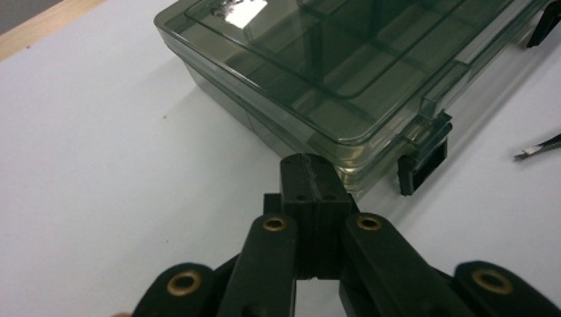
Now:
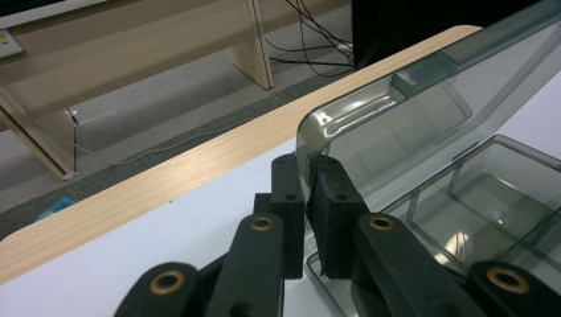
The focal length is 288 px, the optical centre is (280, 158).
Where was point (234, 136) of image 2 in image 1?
out of view
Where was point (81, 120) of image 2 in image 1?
out of view
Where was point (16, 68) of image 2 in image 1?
out of view
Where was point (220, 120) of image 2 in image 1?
hidden
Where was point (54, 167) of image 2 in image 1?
out of view
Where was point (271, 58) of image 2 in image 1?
out of view
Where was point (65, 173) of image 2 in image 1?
out of view
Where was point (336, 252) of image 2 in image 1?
on the gripper
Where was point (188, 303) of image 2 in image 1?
on the gripper
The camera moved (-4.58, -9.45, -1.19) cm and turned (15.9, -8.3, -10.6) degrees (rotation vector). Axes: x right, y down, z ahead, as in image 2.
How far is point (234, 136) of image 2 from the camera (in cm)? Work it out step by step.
Match in image 1: out of view, so can't triangulate
Estimated depth ≈ 39.9 cm
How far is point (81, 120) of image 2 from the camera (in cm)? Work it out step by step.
Match in image 1: out of view, so can't triangulate
Estimated depth ≈ 188.4 cm
